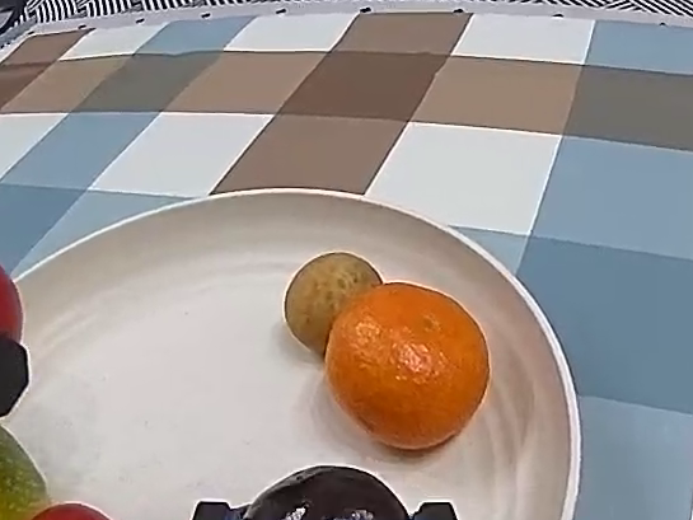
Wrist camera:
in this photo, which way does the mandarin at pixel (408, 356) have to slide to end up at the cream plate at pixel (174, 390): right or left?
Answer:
left
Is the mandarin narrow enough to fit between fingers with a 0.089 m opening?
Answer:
yes
